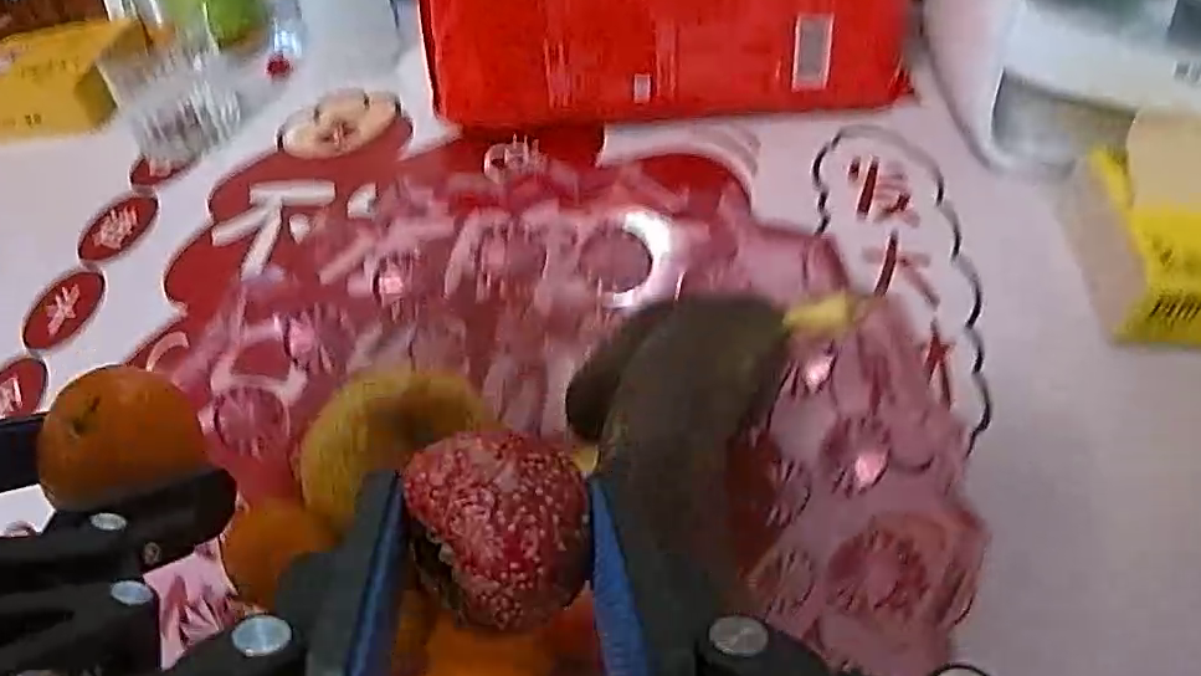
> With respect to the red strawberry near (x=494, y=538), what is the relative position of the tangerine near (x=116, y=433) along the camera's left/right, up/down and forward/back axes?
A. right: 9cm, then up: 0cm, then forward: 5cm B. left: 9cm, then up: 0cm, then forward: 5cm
B. left: 9cm, then up: 0cm, then forward: 5cm
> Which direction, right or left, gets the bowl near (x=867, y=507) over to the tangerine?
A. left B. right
A. left
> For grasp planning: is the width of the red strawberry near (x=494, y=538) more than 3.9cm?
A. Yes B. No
B. No
